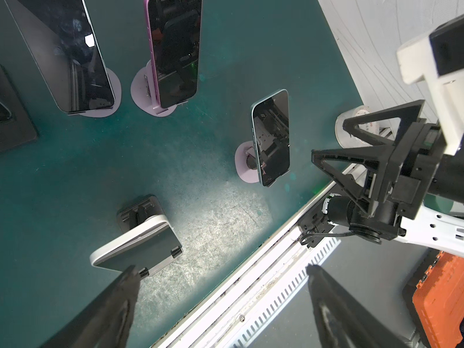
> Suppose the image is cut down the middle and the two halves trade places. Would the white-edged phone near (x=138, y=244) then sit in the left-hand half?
no
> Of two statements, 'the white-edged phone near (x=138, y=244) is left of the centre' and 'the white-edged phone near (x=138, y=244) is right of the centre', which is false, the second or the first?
the second
